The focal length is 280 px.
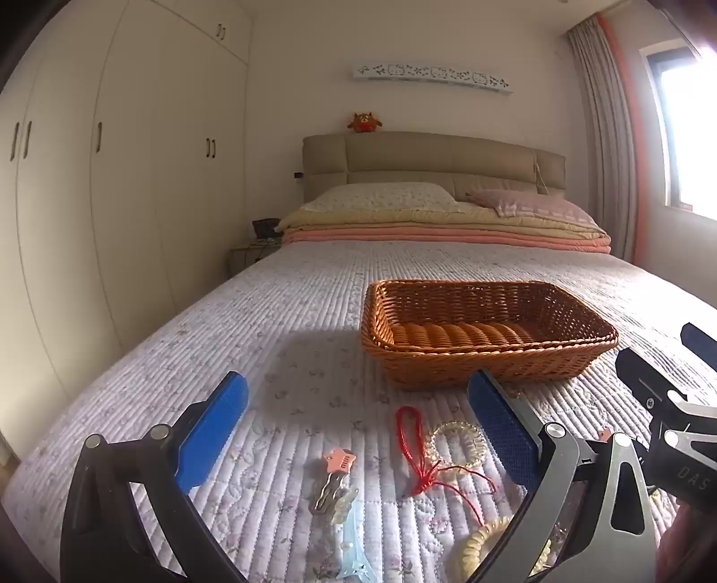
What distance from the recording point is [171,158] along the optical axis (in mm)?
1020

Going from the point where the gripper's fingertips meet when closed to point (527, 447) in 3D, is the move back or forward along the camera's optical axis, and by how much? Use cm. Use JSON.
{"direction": "back", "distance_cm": 7.4}

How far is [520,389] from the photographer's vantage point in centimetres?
23.8

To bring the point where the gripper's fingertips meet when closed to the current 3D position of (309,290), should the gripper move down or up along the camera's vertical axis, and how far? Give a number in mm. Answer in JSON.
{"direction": "up", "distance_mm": 47}

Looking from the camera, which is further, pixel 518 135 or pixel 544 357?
pixel 518 135

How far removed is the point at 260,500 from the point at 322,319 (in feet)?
0.957

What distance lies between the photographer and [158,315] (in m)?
1.047

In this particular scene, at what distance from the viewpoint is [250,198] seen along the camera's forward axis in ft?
6.115

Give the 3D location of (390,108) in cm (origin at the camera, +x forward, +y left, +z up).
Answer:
(156.5, -21.7, 128.6)

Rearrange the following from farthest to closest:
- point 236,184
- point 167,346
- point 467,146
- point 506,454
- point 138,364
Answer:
point 236,184 > point 467,146 > point 167,346 > point 138,364 > point 506,454

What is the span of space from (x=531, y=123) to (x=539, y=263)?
1537 mm

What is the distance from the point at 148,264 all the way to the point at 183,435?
1294 millimetres

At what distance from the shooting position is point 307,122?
5.390 feet

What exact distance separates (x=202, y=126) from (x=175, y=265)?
33.08 inches

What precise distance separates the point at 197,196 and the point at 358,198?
922 millimetres

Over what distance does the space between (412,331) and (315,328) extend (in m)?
0.134

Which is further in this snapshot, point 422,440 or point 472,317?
point 472,317

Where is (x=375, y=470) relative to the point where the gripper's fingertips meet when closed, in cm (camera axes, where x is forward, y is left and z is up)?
(4.1, -1.2, -9.1)

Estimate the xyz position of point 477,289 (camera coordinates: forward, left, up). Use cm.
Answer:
(36.2, -16.6, 1.1)

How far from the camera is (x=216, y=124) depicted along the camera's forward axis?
4.356ft

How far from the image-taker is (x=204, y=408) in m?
0.075

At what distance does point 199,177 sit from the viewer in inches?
50.53

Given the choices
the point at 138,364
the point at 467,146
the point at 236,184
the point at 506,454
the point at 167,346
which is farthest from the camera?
the point at 236,184

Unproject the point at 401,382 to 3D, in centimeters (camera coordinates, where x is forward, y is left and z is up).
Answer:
(24.4, -4.0, -7.9)

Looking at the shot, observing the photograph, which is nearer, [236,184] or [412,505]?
[412,505]

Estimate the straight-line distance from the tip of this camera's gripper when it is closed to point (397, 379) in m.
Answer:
0.126

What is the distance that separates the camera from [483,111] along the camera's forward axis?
1491mm
